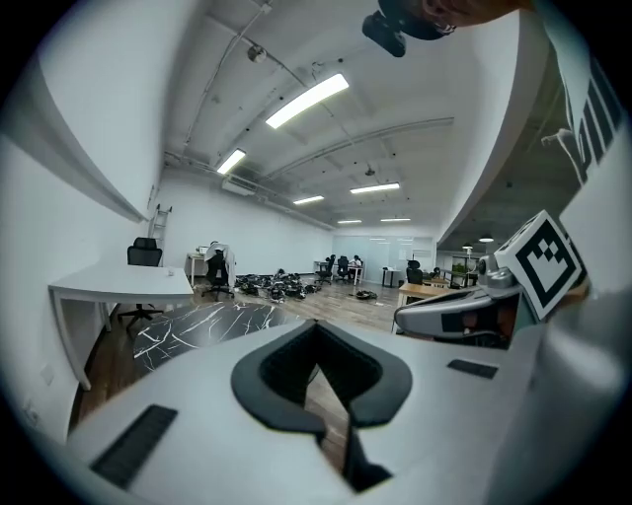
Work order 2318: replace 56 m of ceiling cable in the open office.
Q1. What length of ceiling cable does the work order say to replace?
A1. The work order says to replace 56 m of ceiling cable.

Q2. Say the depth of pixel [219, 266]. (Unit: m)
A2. About 2.47 m from the camera.

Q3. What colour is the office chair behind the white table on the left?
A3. The office chair is black.

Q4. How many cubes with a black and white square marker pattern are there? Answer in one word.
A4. One

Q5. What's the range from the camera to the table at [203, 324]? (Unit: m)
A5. The table at [203, 324] sits about 0.55 m away.

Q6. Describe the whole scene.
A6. This is a wide fisheye view of a large office with white walls, a wooden floor and long lights on the ceiling. Desks and black office chairs stand around the room, and a jumble of dark objects lies on the floor further back. In the foreground is a pale surface with a black, padded, V-shaped part, and a white cube with a black marker pattern is on the right.

